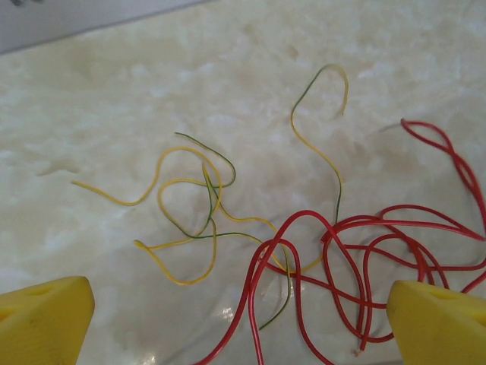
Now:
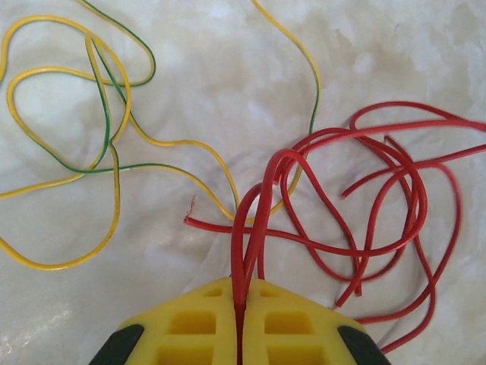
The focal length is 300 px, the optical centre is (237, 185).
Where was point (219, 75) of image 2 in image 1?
[273, 177]
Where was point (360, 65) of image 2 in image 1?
[373, 164]
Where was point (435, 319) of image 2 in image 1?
out of view
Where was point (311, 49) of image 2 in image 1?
[335, 156]
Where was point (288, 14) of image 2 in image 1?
[319, 135]
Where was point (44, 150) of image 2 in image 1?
[172, 223]
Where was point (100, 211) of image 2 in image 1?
[201, 260]
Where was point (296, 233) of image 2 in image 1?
[327, 282]
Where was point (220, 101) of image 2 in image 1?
[274, 193]
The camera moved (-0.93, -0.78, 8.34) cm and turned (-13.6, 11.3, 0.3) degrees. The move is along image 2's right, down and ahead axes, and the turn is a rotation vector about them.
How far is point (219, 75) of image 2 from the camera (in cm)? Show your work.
Match in image 1: (273, 177)
Lens distortion: small
Corrected for the turn = (273, 177) rotated by (13.6, -11.3, -0.3) degrees = (213, 104)
Parallax in y = 104 - 75 = 29 px
Pixels from centre = 104 - 185 = -81 px
Depth = (focal length * move down - pixels from centre * move ahead) / parallax = (300 * (-0.78) - (-81) * 8.34) / 29 = (-234 - (-675.54)) / 29 = 441.54 / 29 = 15.2 cm
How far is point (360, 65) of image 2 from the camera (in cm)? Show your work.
Match in image 1: (373, 164)
Lens distortion: small
Corrected for the turn = (373, 164) rotated by (13.6, -11.3, -0.3) degrees = (311, 93)
Parallax in x = 311 - 360 = -49 px
Pixels from centre = 311 - 237 = 74 px
Depth = (focal length * move right - pixels from centre * move ahead) / parallax = (300 * (-0.93) - 74 * 8.34) / (-49) = (-279 - 617.16) / (-49) = -896.16 / (-49) = 18.3 cm
